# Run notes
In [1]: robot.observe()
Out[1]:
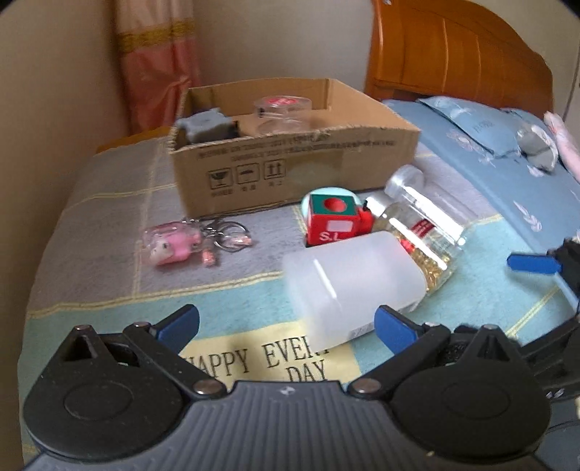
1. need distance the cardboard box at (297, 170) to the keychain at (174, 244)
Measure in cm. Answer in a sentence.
The distance is about 12.6cm.
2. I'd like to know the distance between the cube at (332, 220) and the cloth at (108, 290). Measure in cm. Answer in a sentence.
It's about 19.3cm.
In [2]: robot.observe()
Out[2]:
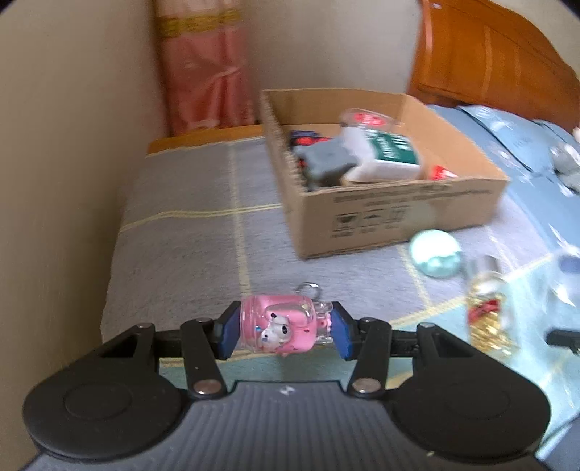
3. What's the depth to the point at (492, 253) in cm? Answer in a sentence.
Its depth is about 25.6cm.
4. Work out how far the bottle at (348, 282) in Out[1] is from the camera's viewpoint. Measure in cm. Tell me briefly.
Maybe 15.8cm.
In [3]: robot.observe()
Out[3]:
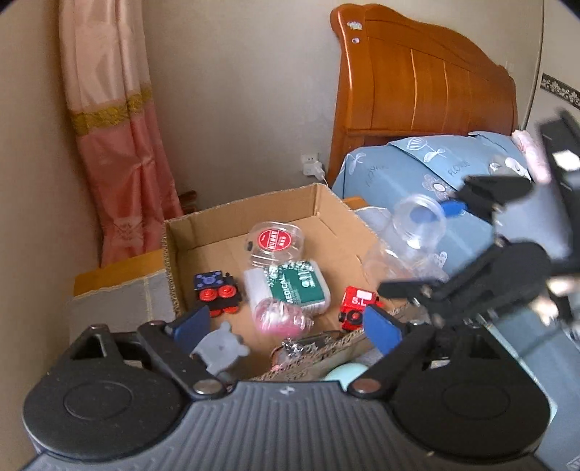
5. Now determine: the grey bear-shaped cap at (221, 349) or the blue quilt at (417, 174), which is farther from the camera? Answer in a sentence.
It's the blue quilt.
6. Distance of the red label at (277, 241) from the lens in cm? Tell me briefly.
Estimated at 34.8cm.
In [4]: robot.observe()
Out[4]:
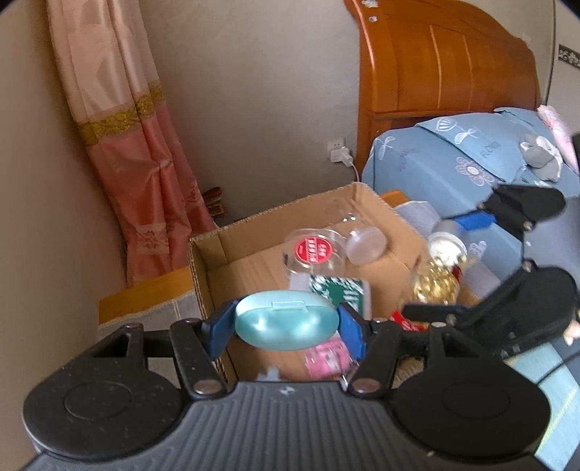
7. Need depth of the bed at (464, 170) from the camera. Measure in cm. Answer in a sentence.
Its depth is about 72.6cm.
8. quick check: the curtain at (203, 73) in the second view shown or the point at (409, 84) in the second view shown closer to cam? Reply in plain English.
Should be the curtain at (203, 73) in the second view shown.
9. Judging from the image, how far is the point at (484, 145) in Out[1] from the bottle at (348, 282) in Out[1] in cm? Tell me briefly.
About 93.0cm.
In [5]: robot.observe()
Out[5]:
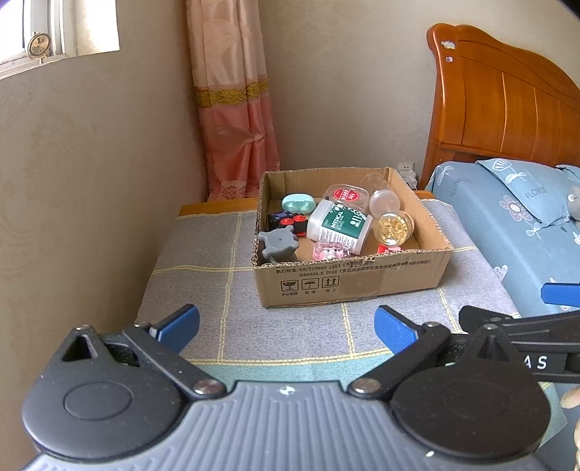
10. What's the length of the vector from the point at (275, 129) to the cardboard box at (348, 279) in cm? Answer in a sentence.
It comes to 94.4cm.
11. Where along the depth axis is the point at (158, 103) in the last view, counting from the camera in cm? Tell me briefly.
Looks like 51.7cm.
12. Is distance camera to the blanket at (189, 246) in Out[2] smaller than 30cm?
yep
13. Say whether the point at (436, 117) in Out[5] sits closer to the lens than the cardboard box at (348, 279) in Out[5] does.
nope
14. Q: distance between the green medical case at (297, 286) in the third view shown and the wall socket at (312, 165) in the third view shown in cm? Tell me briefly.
approx 101.2cm
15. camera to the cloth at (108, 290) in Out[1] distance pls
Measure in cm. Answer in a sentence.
I'd say 19.2cm.
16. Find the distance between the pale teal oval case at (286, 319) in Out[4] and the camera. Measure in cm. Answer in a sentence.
That's 13.1cm.
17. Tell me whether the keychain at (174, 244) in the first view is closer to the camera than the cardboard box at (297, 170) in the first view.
yep
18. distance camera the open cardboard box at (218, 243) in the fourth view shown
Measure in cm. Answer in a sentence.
It's 33.5cm away.
